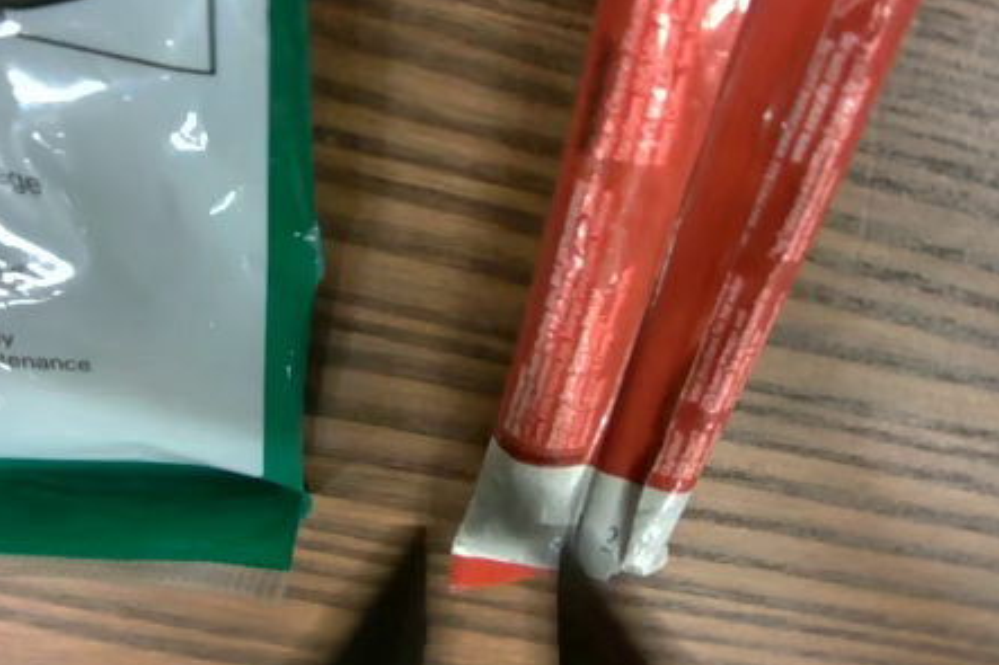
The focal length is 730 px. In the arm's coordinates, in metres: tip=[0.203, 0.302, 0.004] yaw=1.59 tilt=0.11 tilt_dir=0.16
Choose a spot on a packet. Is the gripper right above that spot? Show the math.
Packet: at (50, 260)
Where the gripper would land: (489, 520)
Offset right in the picture ≈ -0.046 m
Offset up in the picture ≈ 0.042 m
Picture right, in the arm's axes = (cos(yaw), sin(yaw)) = (cos(1.59), sin(1.59)) = (-0.019, 1.000)
Picture up, in the arm's axes = (-sin(yaw), cos(yaw)) = (-1.000, -0.019)
Move = offset right × picture right + offset up × picture up = -0.046 × (-0.019, 1.000) + 0.042 × (-1.000, -0.019) = (-0.041, -0.047) m
Target = tip + move = (0.203, 0.302) + (-0.041, -0.047) = (0.162, 0.255) m
Length of the move = √((-0.041)² + (-0.047)²) = 0.062 m
Lined up (within 0.02 m)? 0.062 ≥ 0.02, so no
